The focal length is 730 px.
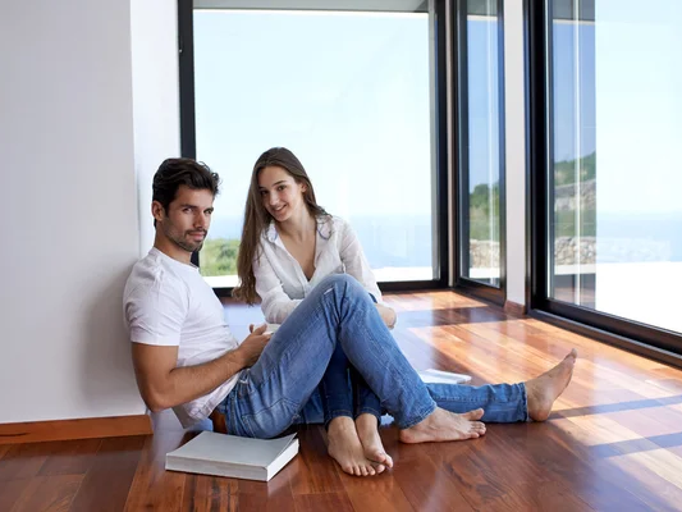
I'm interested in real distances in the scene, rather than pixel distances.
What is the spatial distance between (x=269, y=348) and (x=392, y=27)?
450 centimetres

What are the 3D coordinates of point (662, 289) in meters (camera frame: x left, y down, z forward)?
(-1.39, 0.15, 3.14)

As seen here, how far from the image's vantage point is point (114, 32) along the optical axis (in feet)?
6.90

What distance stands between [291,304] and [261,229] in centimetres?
33

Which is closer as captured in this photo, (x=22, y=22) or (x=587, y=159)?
(x=22, y=22)

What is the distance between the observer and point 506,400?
211cm

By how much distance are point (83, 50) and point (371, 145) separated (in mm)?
3904

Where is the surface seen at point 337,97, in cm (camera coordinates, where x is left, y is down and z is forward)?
(3, -125, 580)

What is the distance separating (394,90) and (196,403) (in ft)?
14.4

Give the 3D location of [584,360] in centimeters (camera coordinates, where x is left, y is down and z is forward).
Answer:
(-100, 43, 299)

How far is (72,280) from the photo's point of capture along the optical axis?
82.5 inches

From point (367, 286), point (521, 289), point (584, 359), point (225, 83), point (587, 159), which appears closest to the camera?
point (367, 286)

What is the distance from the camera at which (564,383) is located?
2137 millimetres

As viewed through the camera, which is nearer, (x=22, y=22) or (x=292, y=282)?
(x=22, y=22)

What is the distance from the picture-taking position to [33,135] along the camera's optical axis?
2060mm

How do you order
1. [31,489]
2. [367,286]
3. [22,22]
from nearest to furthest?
1. [31,489]
2. [22,22]
3. [367,286]

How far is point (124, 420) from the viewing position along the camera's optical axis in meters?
2.14

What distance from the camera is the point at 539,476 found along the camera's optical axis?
5.57ft

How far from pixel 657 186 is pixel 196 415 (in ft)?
7.32

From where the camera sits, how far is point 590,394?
2434mm

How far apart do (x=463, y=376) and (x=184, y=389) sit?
114cm

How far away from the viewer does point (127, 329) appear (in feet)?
6.98

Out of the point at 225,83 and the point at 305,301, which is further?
the point at 225,83
